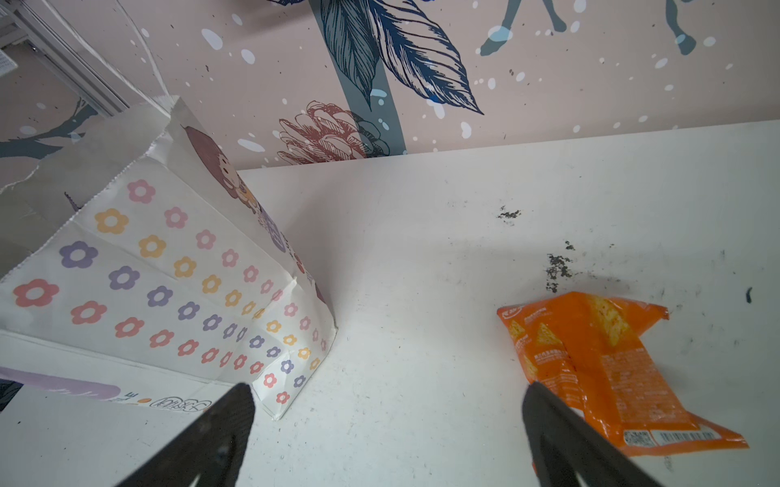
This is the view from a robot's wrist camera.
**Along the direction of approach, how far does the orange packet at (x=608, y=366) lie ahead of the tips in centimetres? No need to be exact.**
8

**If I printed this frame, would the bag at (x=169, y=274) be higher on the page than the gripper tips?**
yes

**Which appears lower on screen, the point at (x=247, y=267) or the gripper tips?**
the gripper tips

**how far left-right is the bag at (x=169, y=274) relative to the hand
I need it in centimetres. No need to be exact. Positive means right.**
-14

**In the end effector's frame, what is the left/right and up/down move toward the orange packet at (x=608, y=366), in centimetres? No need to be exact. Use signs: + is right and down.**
17, 8

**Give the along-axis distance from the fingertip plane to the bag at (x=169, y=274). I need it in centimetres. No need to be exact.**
9

